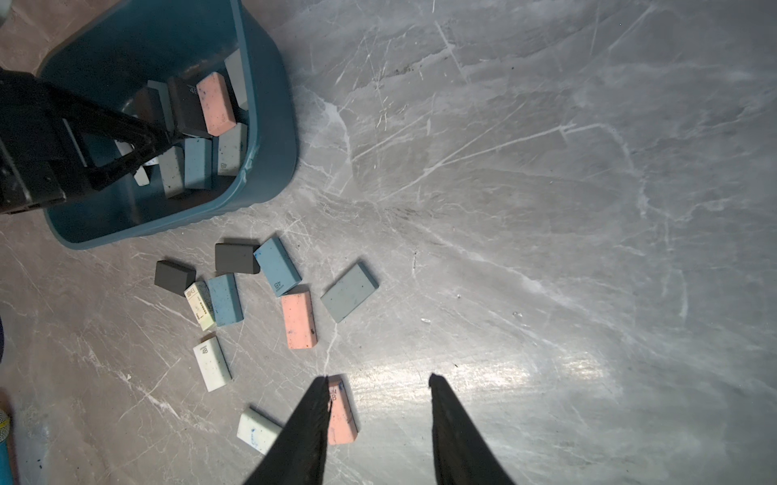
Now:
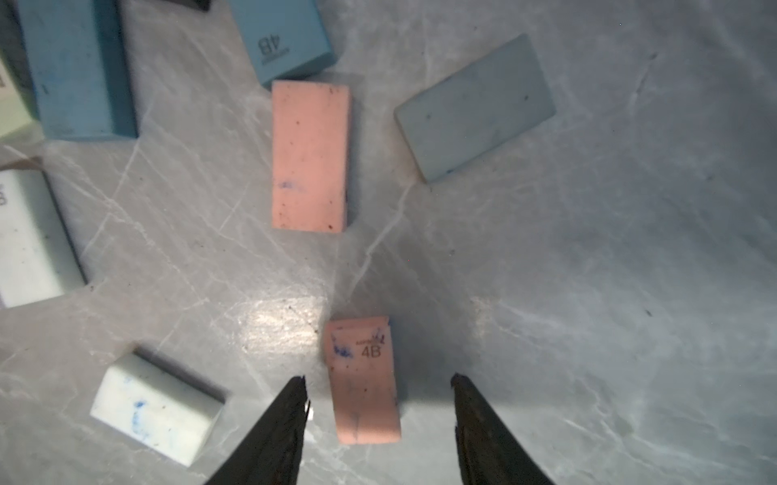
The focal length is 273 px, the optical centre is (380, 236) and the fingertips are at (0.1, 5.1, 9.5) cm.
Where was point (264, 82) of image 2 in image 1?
[278, 297]
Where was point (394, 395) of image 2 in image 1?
[346, 417]
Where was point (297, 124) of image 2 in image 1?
[290, 309]
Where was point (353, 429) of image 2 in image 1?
[333, 436]
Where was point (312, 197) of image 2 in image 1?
[299, 335]
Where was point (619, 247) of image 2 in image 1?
[430, 334]
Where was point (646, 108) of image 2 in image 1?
[419, 273]
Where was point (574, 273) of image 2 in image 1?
[414, 350]
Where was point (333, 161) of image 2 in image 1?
[304, 321]
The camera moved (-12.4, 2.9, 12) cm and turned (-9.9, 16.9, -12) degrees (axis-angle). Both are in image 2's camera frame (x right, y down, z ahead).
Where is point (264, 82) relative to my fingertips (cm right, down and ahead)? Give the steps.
Same point in image 1: (278, 297)
Lens distortion: small, but non-square pixels can throw off triangulation
Estimated depth ≈ 8.6 cm
Right of the camera ≈ -3.6 cm
Down from the camera ≈ -4.5 cm
From the fingertips = (right, down, depth) − fingertips = (-3.6, -4.5, 8.6) − (0.1, 5.1, 9.5) = (-3.7, -9.6, -0.9) cm
Between the fingers? no
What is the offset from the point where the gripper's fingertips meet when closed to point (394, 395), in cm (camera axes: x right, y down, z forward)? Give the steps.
Same point in image 1: (346, 417)
Lens distortion: small
With the camera's turn undone = (346, 417) rotated by (9.9, -16.9, 12) degrees = (233, 351)
Parallax in x = 233 − 394 = -161 px
Pixels from centre = 233 − 380 = -147 px
Depth = (focal length × move right − pixels from centre × move ahead) ÷ parallax = (273 × (-12.4) − (-147) × 12) ÷ (-161) = (-3385.2 − (-1764)) ÷ (-161) = -1621.2 ÷ (-161) = 10.1 cm
Right of the camera ≈ 0.5 cm
Down from the camera ≈ 5.5 cm
From the fingertips = (right, down, depth) − fingertips = (0.5, 5.5, 10.1) − (0.1, 5.1, 9.5) = (0.4, 0.4, 0.6) cm
Between the fingers? yes
